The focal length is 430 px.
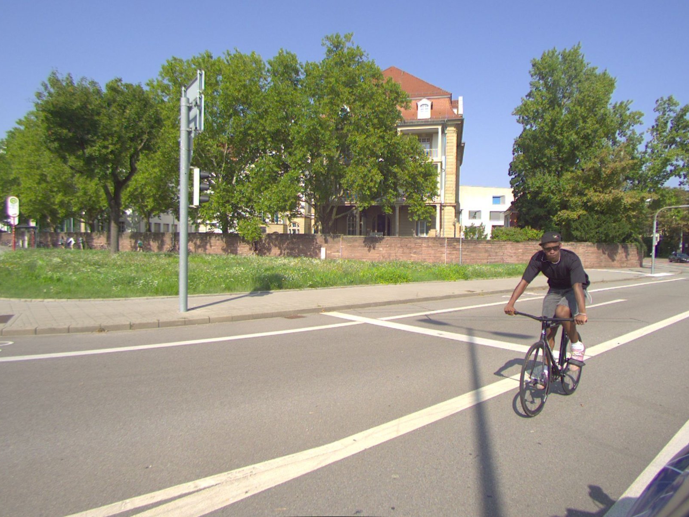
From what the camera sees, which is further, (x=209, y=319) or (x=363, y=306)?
(x=363, y=306)

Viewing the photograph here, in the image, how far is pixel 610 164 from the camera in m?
39.1

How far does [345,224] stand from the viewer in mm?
52041

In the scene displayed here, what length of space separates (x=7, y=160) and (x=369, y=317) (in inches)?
2373

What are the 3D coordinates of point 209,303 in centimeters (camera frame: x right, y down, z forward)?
(-340, 107, 1064)

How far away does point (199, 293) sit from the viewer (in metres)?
11.8

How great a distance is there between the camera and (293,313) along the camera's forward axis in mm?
10330

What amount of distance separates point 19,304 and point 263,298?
18.2 feet

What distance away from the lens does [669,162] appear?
3824 centimetres

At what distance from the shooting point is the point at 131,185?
38.9m

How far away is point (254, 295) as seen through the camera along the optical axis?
12.3m

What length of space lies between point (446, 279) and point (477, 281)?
1302 millimetres

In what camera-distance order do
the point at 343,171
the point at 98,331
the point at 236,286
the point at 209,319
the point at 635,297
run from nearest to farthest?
the point at 98,331
the point at 209,319
the point at 236,286
the point at 635,297
the point at 343,171

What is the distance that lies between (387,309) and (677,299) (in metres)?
10.4

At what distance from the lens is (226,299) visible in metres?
11.3

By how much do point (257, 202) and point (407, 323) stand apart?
3387cm

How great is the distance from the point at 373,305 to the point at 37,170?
50.5 metres

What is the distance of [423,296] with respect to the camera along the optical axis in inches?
537

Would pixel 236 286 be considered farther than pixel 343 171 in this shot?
No

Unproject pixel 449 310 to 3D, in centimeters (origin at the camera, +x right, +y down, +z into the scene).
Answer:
(270, 129, 1108)

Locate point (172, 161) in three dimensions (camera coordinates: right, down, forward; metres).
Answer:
(-18.07, -9.78, 44.30)

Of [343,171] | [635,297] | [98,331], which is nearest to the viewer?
[98,331]

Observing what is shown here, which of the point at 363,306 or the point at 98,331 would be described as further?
the point at 363,306
